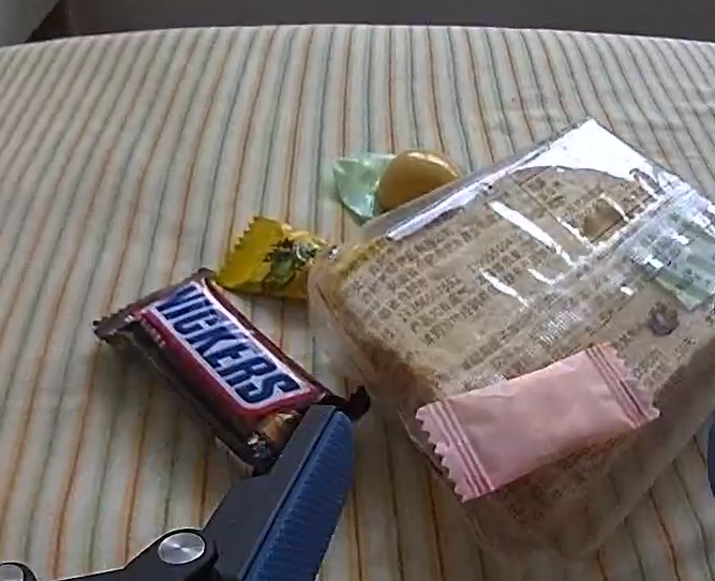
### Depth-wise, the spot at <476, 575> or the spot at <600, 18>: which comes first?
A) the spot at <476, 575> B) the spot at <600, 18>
A

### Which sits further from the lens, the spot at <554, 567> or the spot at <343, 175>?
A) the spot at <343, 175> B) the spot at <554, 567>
A

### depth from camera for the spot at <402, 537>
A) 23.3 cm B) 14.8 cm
B

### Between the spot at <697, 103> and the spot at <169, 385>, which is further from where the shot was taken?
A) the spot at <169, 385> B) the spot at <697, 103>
B

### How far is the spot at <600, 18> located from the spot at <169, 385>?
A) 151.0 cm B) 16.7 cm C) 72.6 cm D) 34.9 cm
C

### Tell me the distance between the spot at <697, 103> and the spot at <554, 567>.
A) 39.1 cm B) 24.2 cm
B

